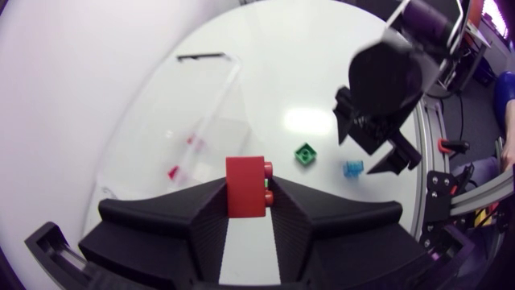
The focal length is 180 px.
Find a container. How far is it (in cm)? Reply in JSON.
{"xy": [211, 113], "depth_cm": 21.8}
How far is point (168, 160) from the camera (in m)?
0.417
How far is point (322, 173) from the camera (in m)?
0.318
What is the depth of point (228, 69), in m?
0.293
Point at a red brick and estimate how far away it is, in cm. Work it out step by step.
Position in the image: (245, 187)
Opposite edges: (248, 156), (250, 217)
Size in pixels = √((250 − 248)² + (217 − 156)²) = 61 px
Physical size ≈ 3.3 cm
Distance from the camera = focal length × physical size / size in pixels = 180 × 3.3 / 61 = 9.7 cm
